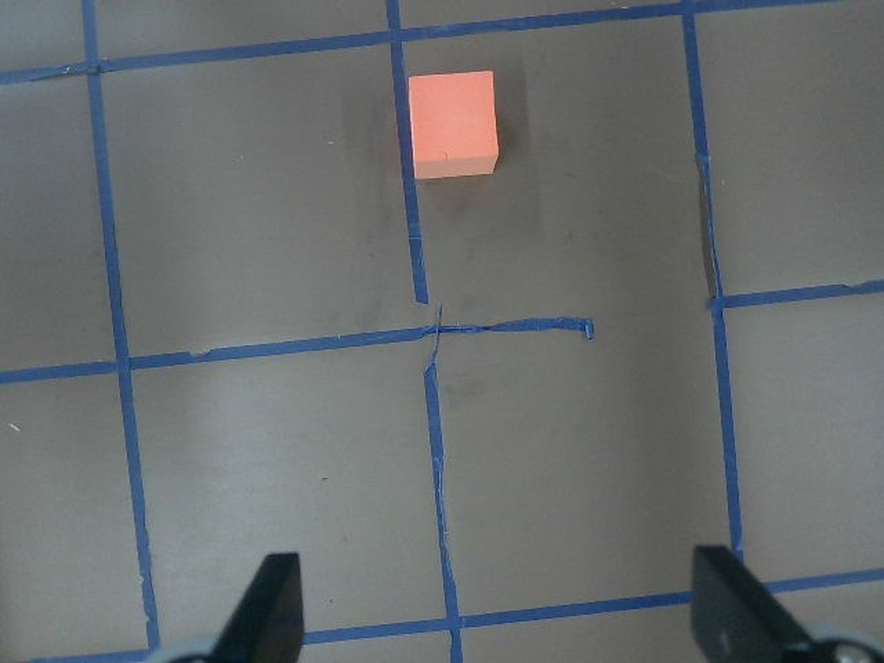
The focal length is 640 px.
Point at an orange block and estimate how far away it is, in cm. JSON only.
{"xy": [452, 125], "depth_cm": 45.8}
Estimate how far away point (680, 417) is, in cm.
52.4
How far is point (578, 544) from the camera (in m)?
0.526
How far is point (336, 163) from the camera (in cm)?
51.6
